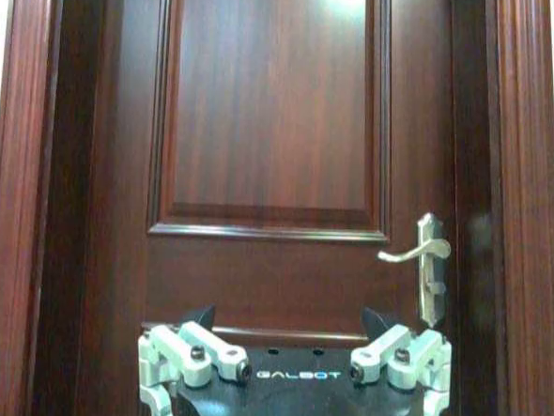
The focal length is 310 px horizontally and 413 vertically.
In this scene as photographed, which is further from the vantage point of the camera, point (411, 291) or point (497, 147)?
point (411, 291)

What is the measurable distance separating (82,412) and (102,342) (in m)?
0.097

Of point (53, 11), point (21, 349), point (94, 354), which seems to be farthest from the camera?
point (94, 354)

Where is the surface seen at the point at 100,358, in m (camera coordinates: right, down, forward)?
(-0.316, 0.202, 0.540)

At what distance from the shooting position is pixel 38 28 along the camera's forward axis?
0.483 meters

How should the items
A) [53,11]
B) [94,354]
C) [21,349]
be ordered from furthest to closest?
[94,354] > [53,11] > [21,349]

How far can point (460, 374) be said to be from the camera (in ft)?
1.650

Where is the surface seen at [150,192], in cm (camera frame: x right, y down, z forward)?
(-23.5, -2.3, 56.6)

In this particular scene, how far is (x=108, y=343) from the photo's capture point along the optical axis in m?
0.542

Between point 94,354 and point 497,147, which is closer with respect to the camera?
point 497,147

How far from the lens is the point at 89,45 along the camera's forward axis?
1.820 ft

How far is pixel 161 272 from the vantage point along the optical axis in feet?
1.813

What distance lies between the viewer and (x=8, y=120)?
471mm

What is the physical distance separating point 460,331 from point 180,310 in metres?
0.481

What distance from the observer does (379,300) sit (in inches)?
21.05

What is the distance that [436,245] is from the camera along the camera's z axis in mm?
495

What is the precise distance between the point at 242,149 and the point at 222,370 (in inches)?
18.18

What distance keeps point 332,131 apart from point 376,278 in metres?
0.213

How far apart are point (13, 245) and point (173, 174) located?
252 mm

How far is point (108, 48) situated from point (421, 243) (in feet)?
2.117

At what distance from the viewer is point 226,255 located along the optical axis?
552 millimetres

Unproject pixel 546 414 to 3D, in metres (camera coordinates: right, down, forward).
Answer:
(0.354, 0.204, 0.404)

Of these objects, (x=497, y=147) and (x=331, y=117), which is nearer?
(x=497, y=147)
